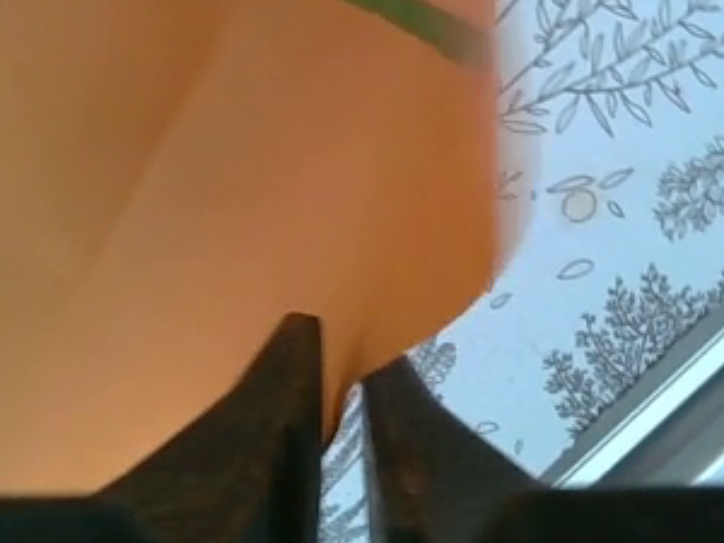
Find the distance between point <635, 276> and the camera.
About 209 millimetres.
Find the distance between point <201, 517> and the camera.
About 75 millimetres.
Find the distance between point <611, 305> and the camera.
About 209 millimetres.
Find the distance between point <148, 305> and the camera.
About 182 millimetres.
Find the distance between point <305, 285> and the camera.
About 188 millimetres.
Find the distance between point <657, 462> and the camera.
About 228 millimetres.
